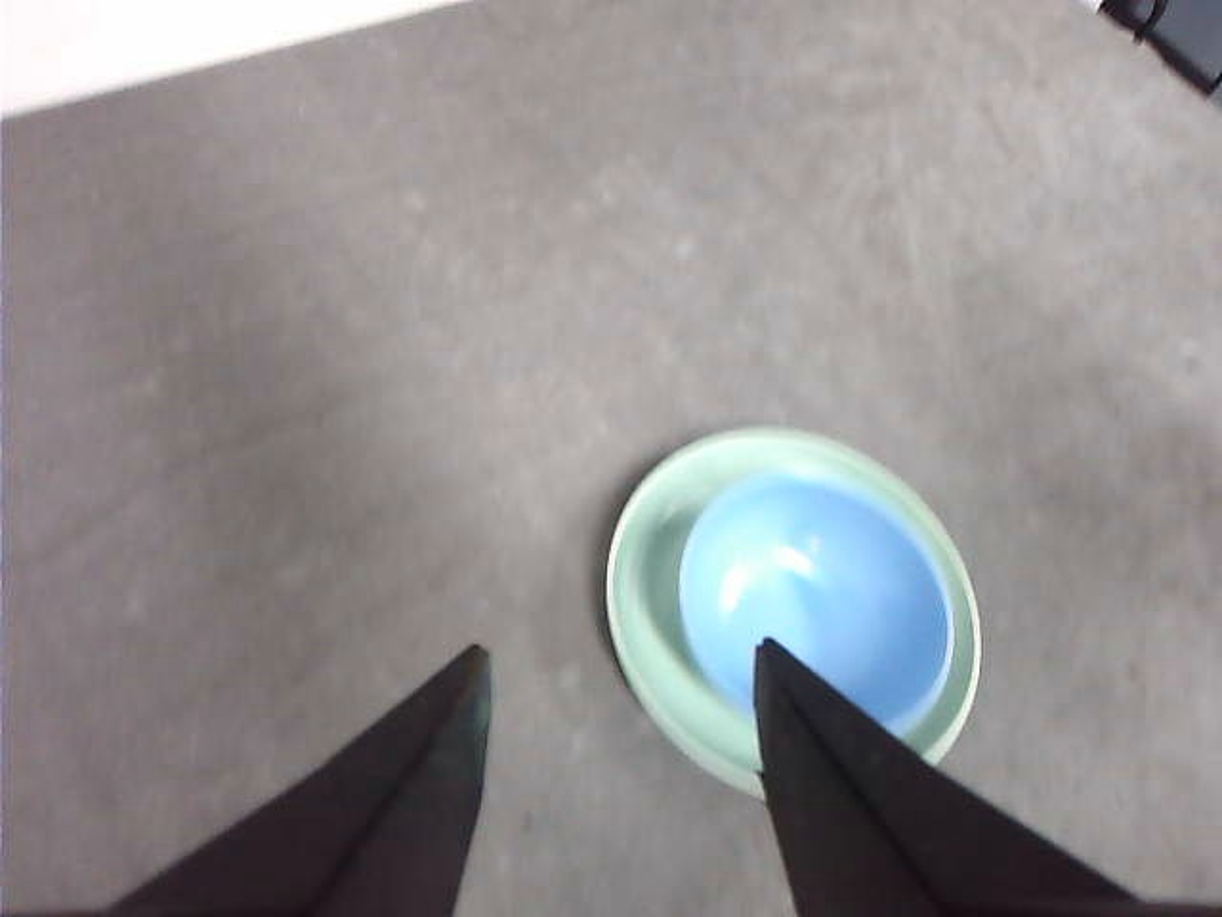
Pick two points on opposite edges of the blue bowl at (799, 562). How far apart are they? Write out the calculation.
Physical span: about 13.3 cm
Edges: (680, 580), (952, 619)
Span in the image = sqrt((952 - 680)^2 + (619 - 580)^2) = 275 px
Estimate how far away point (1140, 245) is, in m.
0.671
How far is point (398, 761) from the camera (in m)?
0.089
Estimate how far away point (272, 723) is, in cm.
39.8
